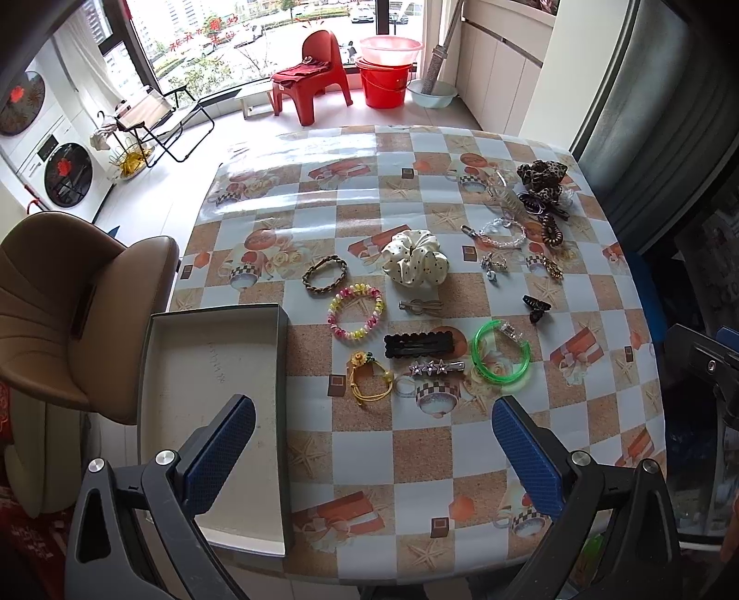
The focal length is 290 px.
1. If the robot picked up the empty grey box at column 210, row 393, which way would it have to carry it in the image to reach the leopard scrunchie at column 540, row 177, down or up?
Up.
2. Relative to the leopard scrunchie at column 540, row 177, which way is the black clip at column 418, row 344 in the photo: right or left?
Left.
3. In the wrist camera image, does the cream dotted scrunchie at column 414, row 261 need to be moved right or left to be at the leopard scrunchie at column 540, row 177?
Right.
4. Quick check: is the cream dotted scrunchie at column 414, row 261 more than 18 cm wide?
No.
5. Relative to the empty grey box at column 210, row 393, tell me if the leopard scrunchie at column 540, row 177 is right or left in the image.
Right.
